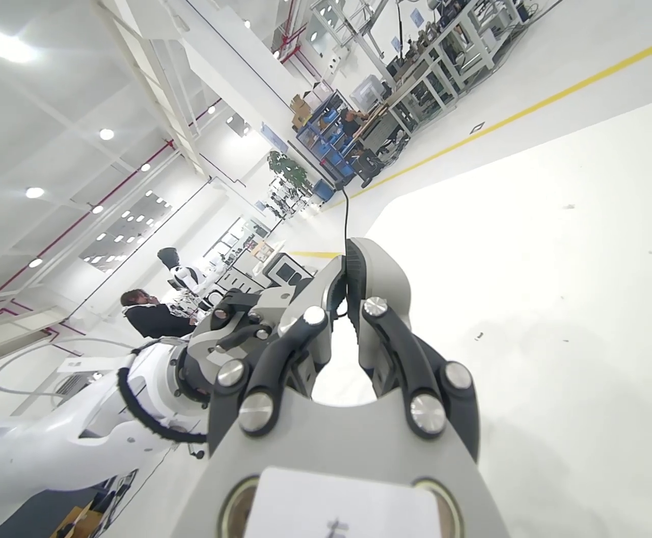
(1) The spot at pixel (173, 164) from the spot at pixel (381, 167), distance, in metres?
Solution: Roughly 5.85 m in a straight line.
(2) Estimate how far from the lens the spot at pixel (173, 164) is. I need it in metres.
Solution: Somewhere near 6.18 m.
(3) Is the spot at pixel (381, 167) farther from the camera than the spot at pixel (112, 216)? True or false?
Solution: False.
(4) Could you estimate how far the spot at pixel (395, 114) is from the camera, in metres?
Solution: The spot at pixel (395, 114) sits about 3.71 m away.
